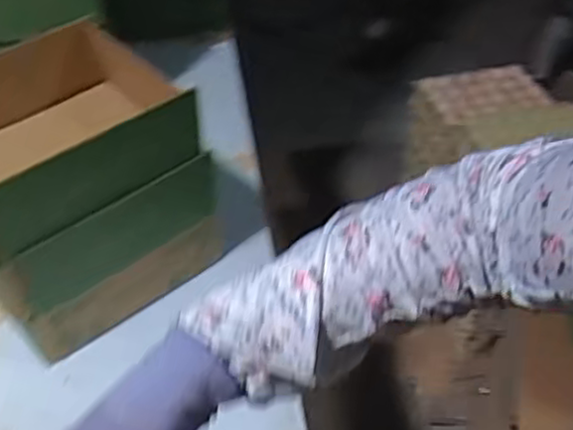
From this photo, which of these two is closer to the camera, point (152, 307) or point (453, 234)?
point (453, 234)

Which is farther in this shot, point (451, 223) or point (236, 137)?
point (236, 137)

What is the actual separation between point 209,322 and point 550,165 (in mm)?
198

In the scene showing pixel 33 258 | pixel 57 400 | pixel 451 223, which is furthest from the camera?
pixel 57 400

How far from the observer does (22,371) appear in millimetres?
808

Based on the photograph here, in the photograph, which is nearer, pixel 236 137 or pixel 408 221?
pixel 408 221

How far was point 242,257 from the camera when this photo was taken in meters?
0.930

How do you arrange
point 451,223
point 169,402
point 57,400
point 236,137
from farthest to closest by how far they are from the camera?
1. point 236,137
2. point 57,400
3. point 451,223
4. point 169,402

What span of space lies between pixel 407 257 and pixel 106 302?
1.655 ft

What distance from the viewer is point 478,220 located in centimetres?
41.0

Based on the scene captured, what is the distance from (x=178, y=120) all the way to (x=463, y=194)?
0.402 metres

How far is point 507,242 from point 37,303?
20.86 inches

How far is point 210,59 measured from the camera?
1363mm

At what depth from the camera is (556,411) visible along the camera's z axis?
3.896 feet

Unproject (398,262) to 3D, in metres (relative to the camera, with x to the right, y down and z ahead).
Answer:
(0.063, 0.027, 0.414)

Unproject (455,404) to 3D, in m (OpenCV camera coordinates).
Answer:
(0.376, 0.424, 1.655)

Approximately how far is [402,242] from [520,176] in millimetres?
72

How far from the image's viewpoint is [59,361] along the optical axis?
820 mm

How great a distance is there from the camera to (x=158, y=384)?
38.3 centimetres

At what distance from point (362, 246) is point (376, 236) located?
0.033ft

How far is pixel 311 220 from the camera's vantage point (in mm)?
2590

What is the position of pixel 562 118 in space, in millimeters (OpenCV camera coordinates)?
(640, -224, 1724)

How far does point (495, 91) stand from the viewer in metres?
1.980
